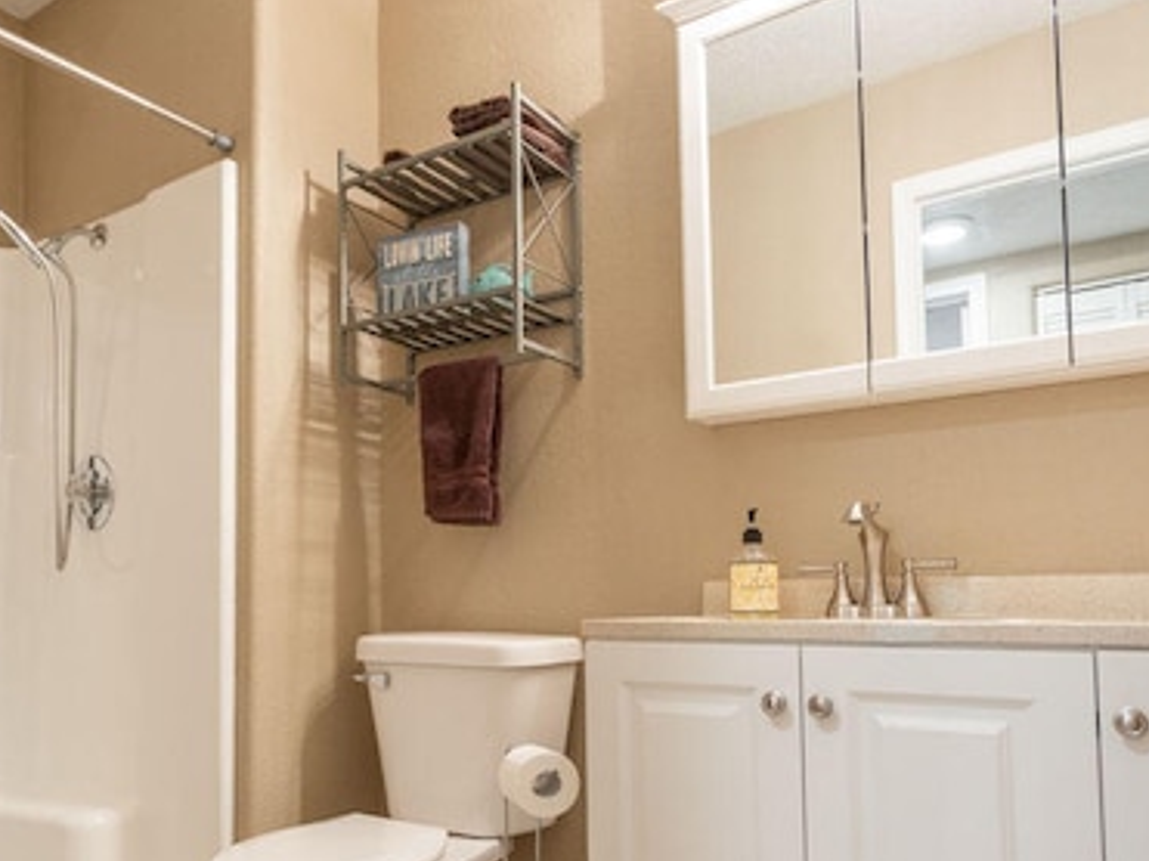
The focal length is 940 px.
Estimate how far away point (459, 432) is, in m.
1.992
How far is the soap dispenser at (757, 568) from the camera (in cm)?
161.4
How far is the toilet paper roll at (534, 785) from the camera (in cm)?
155.6
